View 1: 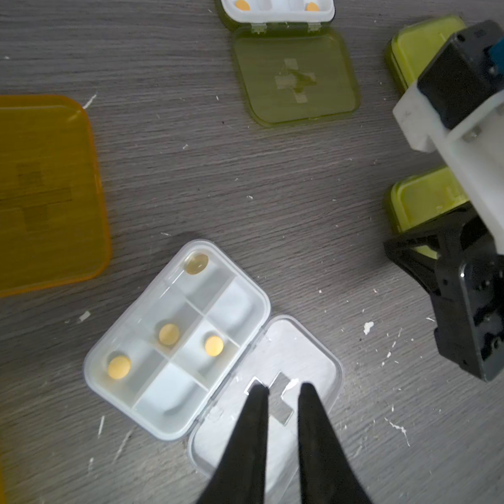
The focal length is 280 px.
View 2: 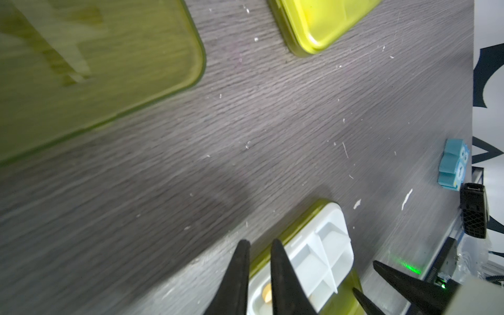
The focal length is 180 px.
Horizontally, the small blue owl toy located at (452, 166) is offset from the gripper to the right.
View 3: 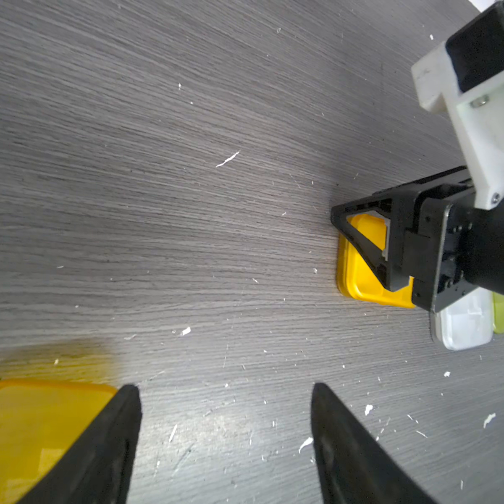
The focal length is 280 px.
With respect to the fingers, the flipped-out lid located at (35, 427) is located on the left.
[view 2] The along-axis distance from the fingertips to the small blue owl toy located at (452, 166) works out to 168 millimetres.
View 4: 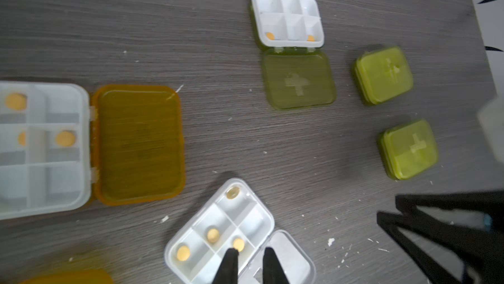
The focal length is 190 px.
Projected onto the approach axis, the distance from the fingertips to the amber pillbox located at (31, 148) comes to 62 millimetres.
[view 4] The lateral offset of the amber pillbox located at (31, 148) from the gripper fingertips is 158 millimetres to the left.
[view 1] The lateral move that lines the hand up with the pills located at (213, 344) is 39 millimetres to the left.
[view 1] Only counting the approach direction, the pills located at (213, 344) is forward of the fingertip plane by 68 millimetres.
